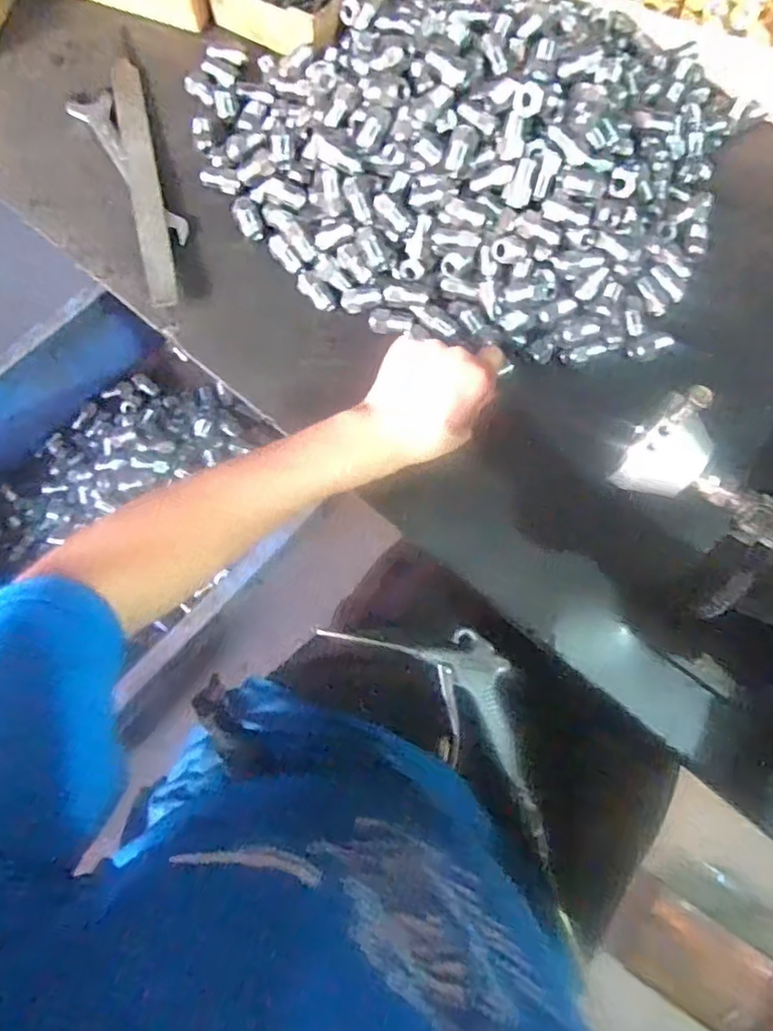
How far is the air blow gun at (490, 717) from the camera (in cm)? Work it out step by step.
Edges: (316, 629), (548, 864)
Real size ≈ 28.8 cm
Size in pixels = √((548 − 316)² + (864 − 629)²) = 330 px
Focal length ≈ 620 px
Depth = focal length × real size ÷ size in pixels = 620 × 28.8 ÷ 330 = 54.1 cm
